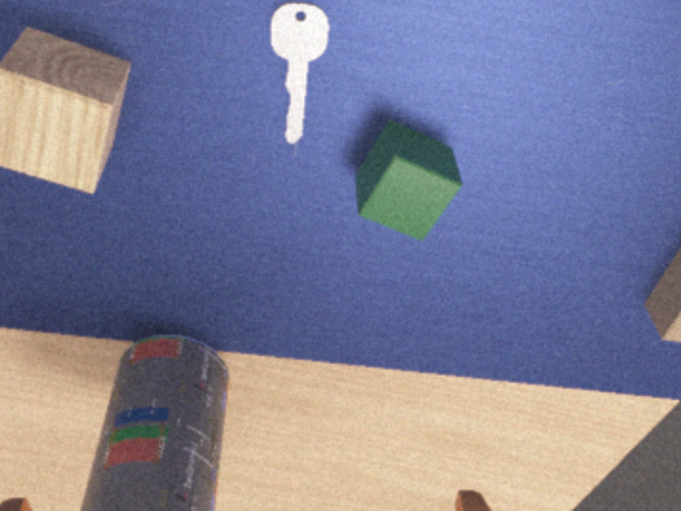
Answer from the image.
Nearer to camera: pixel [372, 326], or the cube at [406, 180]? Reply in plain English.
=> Of pixel [372, 326] and the cube at [406, 180], the one in front from the camera's view is the cube at [406, 180].
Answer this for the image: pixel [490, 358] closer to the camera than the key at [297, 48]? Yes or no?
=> No.
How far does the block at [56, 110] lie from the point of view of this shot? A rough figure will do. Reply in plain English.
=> The depth of the block at [56, 110] is 23 cm.
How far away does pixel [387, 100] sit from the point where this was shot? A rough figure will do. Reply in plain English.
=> Along the camera's viewing axis, pixel [387, 100] is 27 cm out.
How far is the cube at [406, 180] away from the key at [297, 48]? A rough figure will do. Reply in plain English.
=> The distance from the cube at [406, 180] to the key at [297, 48] is 6 cm.
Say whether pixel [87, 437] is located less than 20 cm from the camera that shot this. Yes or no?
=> No.
